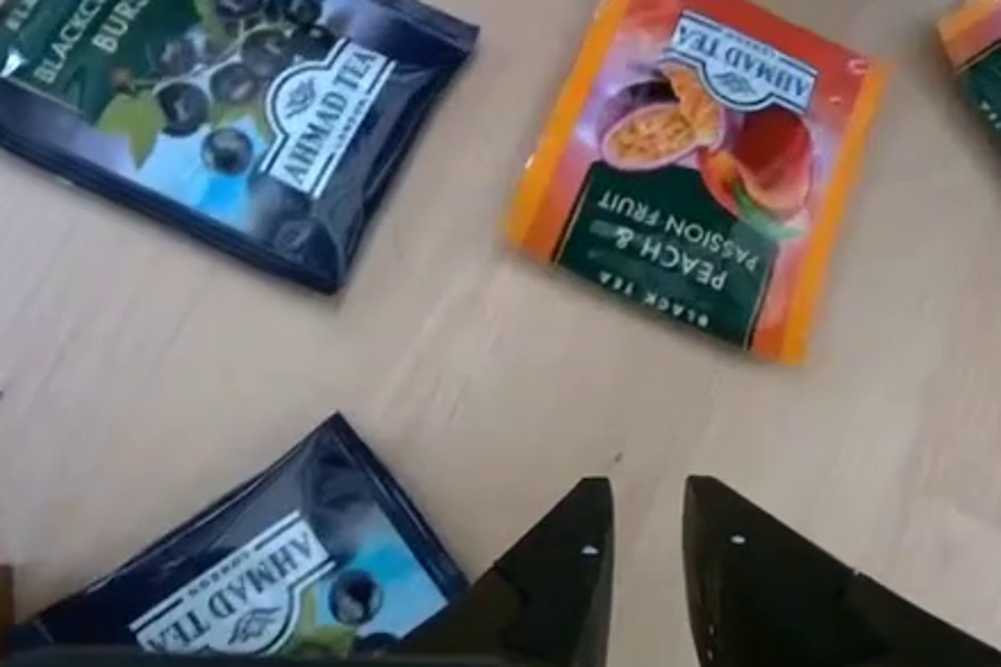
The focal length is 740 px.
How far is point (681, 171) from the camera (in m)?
0.151
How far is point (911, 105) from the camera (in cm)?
16.8
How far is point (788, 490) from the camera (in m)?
0.148
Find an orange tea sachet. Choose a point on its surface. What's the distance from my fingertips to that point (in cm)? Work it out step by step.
Where the fingertips would meet: at (630, 514), depth ≈ 11.0 cm
Orange tea sachet: at (695, 162), depth ≈ 15.1 cm
Forward = object depth − fingertip depth = 15.1 − 11.0 = 4.1 cm
Right of the fingertips ≈ 1.7 cm
Down from the fingertips ≈ -6.5 cm
Distance = √(forward² + right² + down²) = √(4.1² + 1.7² + (-6.5)²) = 7.9 cm
